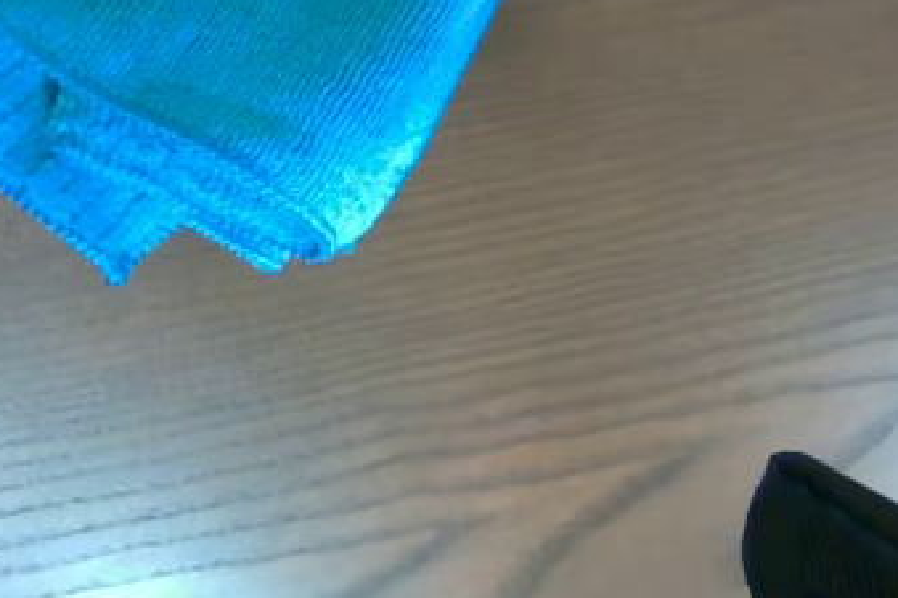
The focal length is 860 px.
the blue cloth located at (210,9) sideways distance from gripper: left: 1.0 inches
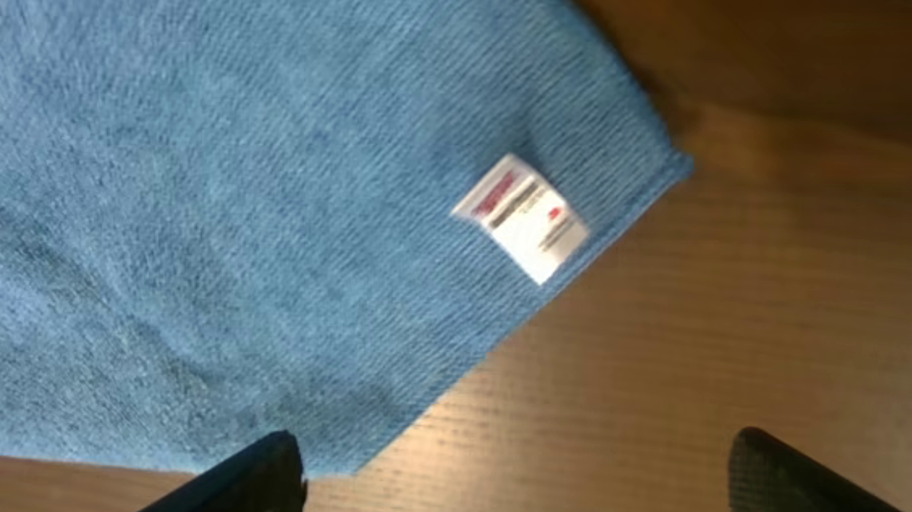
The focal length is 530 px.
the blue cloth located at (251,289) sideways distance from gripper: left: 3.1 inches
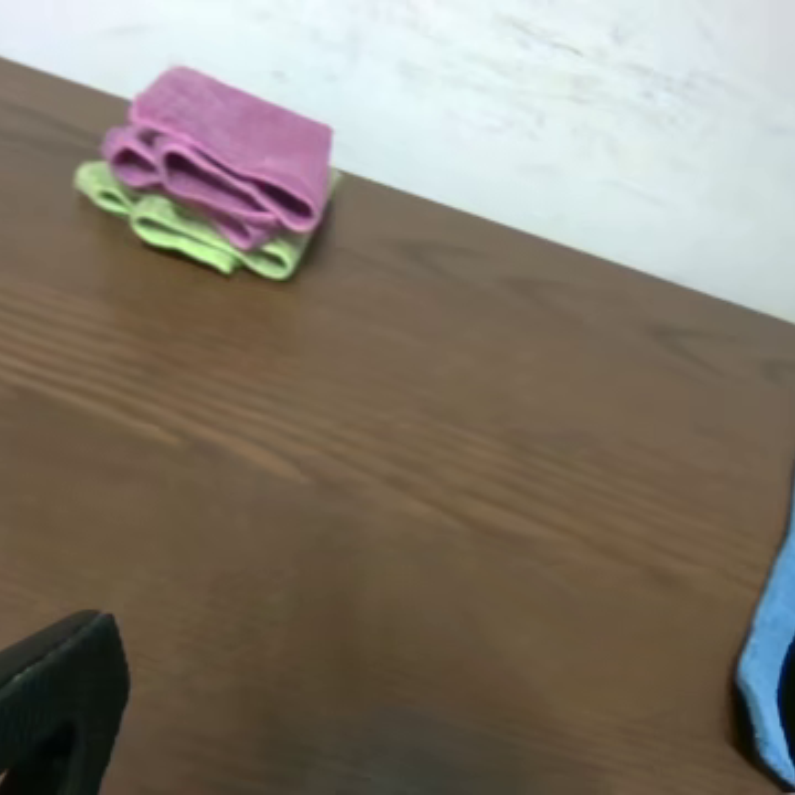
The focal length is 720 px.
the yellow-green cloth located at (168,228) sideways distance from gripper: left: 6.3 inches
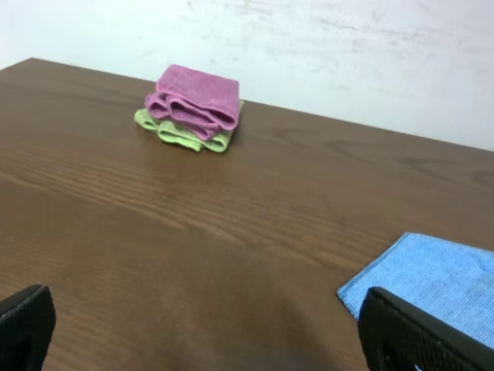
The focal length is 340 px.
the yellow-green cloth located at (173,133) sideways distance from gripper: left: 1.6 inches
